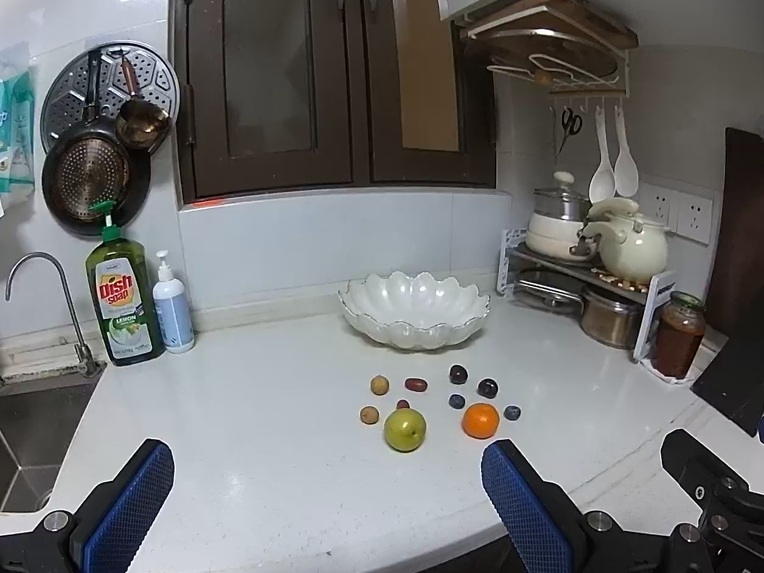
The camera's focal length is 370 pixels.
Would sliding the green apple rightward in the image start closing the horizontal gap to the dish soap bottle located at <117, 263>?
A: yes
B: no
B
Between the green apple and the dish soap bottle located at <117, 263>, which has the smaller pixel column number, counting from the image's left edge: the dish soap bottle located at <117, 263> or the green apple?
A: the dish soap bottle
B: the green apple
A
